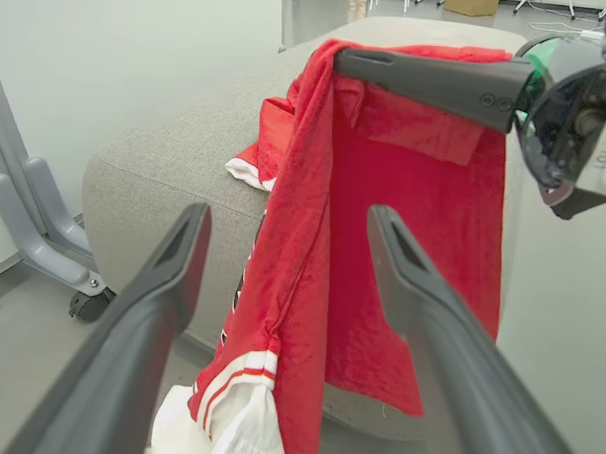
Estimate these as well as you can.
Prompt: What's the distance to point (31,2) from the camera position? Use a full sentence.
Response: The estimated depth of point (31,2) from the camera is 581mm.

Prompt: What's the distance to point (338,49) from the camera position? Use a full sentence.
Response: The estimated depth of point (338,49) from the camera is 169mm.

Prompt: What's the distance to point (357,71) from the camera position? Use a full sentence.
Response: The estimated depth of point (357,71) from the camera is 168mm.

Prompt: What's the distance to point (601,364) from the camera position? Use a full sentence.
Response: The estimated depth of point (601,364) from the camera is 675mm.

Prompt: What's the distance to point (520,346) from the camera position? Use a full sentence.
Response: The estimated depth of point (520,346) from the camera is 698mm.

